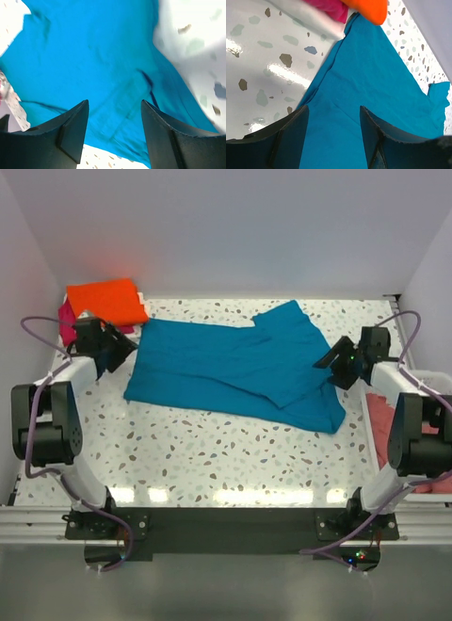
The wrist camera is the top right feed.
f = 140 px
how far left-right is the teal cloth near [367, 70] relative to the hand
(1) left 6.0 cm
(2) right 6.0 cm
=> 2
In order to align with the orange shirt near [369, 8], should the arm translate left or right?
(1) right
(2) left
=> 1
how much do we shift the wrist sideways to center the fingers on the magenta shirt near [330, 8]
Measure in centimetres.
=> left 0.4 cm
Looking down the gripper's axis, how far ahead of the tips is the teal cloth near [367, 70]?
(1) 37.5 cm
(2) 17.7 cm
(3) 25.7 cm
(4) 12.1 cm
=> 4
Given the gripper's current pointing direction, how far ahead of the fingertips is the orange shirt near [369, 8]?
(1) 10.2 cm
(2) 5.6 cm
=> 1
